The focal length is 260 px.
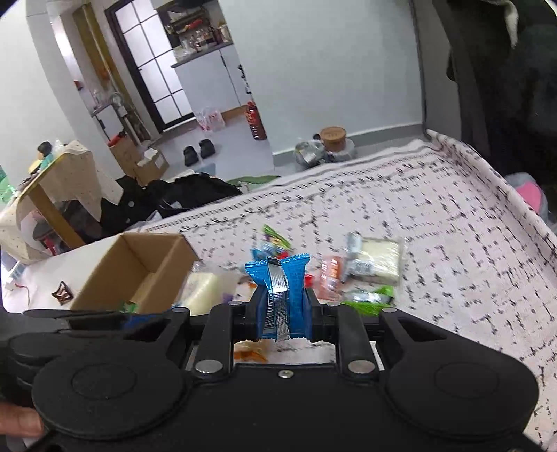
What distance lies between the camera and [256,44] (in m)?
1.037

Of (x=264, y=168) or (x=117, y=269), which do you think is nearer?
(x=117, y=269)

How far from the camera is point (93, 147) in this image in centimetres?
137.0

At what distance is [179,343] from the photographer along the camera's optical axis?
0.234 ft

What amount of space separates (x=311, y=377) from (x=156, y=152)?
2154 mm

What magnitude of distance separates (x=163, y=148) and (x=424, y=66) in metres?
2.498

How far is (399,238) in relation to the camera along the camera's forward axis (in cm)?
32.0

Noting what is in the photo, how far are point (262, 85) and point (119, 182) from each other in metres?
1.006

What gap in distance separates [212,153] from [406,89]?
4.698 ft

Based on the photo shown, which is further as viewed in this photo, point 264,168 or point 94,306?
point 264,168

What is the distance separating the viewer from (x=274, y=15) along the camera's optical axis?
0.925 meters

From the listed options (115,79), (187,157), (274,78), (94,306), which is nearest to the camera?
(94,306)

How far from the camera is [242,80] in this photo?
2.171 m

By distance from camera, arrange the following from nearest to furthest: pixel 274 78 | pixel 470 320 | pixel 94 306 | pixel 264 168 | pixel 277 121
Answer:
pixel 470 320 → pixel 94 306 → pixel 274 78 → pixel 277 121 → pixel 264 168

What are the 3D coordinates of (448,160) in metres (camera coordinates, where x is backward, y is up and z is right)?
(-0.389, 0.125, 0.293)

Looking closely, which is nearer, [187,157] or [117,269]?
[117,269]

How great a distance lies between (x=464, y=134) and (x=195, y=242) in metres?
0.560

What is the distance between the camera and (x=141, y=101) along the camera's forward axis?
2.582 meters

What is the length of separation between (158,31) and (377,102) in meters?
2.621

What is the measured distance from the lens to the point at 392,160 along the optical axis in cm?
44.2

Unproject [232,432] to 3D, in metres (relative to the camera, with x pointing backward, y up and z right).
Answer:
(-0.037, -0.038, -0.010)

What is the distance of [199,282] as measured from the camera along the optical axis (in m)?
0.185

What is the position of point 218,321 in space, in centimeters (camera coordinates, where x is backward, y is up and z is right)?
(-8.0, -3.0, -2.2)
